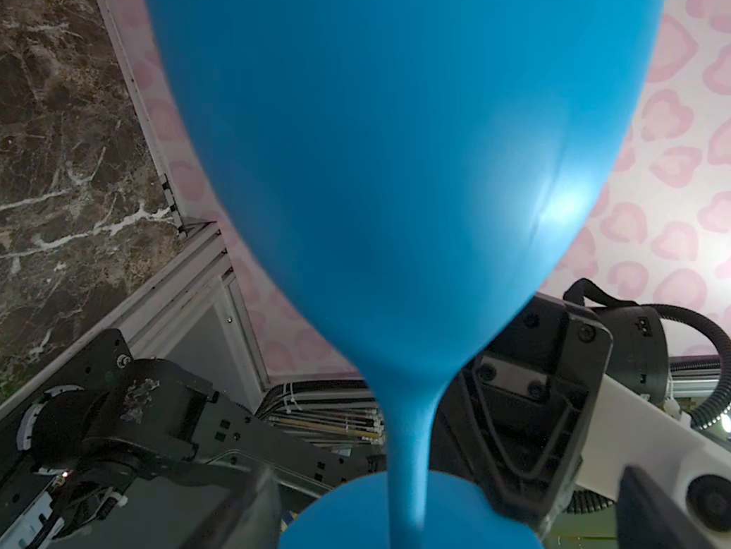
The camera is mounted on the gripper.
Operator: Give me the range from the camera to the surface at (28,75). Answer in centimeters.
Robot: 48 centimeters.
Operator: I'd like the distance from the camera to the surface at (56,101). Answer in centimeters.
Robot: 51 centimeters.
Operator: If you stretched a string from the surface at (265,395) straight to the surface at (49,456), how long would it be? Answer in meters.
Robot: 0.41 meters.
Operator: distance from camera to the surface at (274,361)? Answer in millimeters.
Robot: 853 millimeters.
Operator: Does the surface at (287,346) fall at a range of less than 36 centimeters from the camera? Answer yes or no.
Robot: No.
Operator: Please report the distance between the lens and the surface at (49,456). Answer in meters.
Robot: 0.47 meters.
